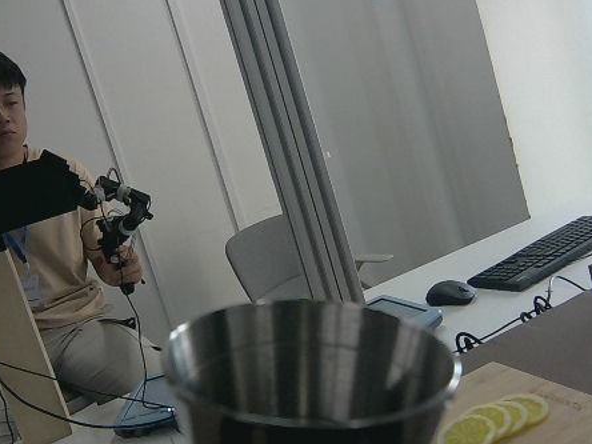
Question: Give an estimate of the distance between pixel x=92, y=14 and pixel x=206, y=128. Report lengths in m. Roughly is fine.
Answer: 0.7m

Question: Give the depth of pixel x=139, y=434 relative to the camera. Report lengths in m. Roughly is fine.
Answer: 1.1m

Question: Tell me how far into the scene pixel x=206, y=128 sits, measured from the camera. Report lengths in m. Roughly is fine.
Answer: 2.7m

Question: From the camera, how far is pixel x=464, y=43, in m? Roughly is fine.
Answer: 2.5m

Question: What's the distance between pixel x=139, y=434 and pixel x=215, y=236, in m? Roughly is fine.
Answer: 1.6m

Question: From the camera, how far is pixel x=16, y=74, in m? Roughly is fine.
Answer: 1.5m

